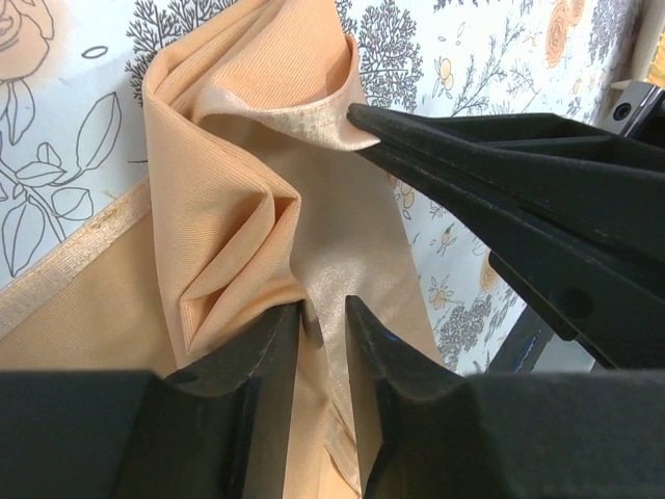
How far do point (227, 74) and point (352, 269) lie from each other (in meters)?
0.103

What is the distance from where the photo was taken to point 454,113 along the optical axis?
21.7 centimetres

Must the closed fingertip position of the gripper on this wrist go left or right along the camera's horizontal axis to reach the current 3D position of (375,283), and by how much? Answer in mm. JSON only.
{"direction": "right", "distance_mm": 26}

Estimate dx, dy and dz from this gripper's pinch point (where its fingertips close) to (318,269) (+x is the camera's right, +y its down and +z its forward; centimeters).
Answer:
(-0.1, -1.1, 1.8)

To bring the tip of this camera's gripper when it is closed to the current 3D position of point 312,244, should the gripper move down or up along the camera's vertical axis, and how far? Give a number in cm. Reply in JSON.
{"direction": "up", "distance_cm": 2.1}

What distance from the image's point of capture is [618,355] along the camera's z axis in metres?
0.096

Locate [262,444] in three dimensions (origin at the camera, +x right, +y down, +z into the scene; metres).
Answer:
(-0.011, 0.033, 0.071)

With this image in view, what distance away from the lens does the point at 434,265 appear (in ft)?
0.801

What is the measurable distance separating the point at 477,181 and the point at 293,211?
0.164ft

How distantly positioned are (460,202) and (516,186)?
15 millimetres

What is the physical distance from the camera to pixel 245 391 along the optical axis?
2.44 inches

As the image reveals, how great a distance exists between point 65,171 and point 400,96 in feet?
0.450

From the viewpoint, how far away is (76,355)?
0.110 m

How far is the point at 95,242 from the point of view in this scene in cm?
10.6

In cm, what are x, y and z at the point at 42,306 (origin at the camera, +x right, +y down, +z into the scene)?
(-7.1, 1.3, 10.1)

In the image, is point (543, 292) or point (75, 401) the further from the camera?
point (543, 292)

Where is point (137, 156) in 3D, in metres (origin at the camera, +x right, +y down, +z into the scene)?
(-0.050, -0.026, 0.109)

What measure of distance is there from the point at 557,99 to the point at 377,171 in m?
0.245

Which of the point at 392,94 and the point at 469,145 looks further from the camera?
the point at 392,94

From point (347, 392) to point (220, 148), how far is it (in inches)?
5.58

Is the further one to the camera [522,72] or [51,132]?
[522,72]

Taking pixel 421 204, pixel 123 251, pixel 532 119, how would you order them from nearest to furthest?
pixel 123 251, pixel 532 119, pixel 421 204

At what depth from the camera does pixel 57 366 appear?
0.107m

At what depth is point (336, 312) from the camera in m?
0.183

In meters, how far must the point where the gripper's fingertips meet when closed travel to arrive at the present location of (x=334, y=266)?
0.027

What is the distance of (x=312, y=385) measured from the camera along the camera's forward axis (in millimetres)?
170

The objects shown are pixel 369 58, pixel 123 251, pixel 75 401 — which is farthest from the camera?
pixel 369 58
